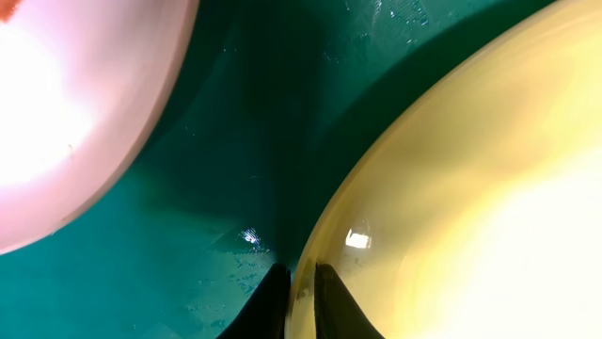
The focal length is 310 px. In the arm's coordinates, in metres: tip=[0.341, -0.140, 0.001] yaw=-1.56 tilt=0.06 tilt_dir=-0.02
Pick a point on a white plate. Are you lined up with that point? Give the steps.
White plate: pixel (56, 112)
Where the gripper would land: (299, 277)
Offset right in the image ~ -0.058 m
Offset up in the image ~ 0.052 m
Image right, in the arm's axes = (cos(yaw), sin(yaw)) = (cos(-1.56), sin(-1.56)) = (0.011, -1.000)
Image up, in the arm's axes = (-sin(yaw), cos(yaw)) = (1.000, 0.011)
Move = offset right * image right + offset up * image up = -0.058 * (0.011, -1.000) + 0.052 * (1.000, 0.011) = (0.051, 0.059) m
Target = tip + move = (0.341, -0.140) + (0.051, 0.059) = (0.392, -0.081) m
Distance to move = sqrt(0.051**2 + 0.059**2) = 0.078 m
Lined up (within 0.02 m)? 0.078 >= 0.02, so no
